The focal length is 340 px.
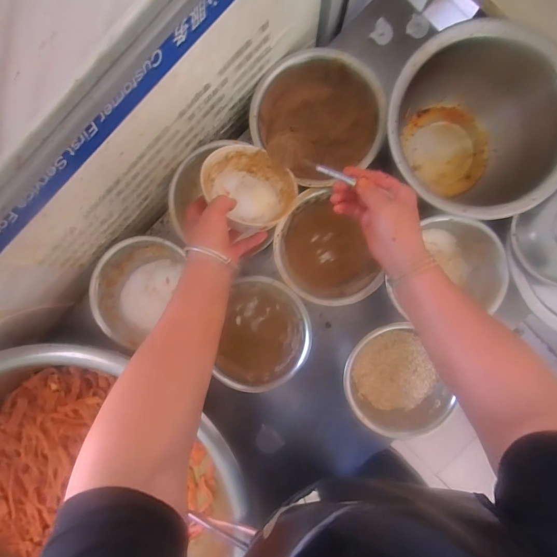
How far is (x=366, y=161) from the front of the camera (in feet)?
1.769

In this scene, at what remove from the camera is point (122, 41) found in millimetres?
296

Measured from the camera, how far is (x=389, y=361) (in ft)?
2.042

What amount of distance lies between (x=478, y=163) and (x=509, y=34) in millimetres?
205

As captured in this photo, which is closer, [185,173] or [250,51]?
[250,51]

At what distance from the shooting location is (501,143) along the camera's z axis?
59.9 centimetres

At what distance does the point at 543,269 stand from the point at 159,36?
23.94 inches

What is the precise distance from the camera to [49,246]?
0.445m

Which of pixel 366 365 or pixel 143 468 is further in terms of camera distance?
pixel 366 365

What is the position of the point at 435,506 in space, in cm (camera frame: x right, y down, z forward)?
(13.0, 18.8, 28.0)

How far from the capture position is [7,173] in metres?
0.310

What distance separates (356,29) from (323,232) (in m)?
0.368

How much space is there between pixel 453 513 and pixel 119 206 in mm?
531

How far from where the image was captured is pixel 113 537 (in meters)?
0.215

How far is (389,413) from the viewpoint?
0.598m

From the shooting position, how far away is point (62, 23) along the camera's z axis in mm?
253

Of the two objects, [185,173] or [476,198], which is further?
[476,198]

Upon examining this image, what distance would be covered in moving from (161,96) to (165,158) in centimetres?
12.6

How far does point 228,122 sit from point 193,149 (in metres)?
0.080

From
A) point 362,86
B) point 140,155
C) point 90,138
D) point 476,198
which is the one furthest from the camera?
point 476,198

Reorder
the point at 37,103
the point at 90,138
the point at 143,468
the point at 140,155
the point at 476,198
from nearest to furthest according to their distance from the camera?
the point at 143,468
the point at 37,103
the point at 90,138
the point at 140,155
the point at 476,198

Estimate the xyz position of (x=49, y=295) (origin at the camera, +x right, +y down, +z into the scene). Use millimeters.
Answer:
(-382, 29, 567)

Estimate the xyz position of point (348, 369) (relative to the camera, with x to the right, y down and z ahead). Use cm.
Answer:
(11.6, 15.1, 56.4)
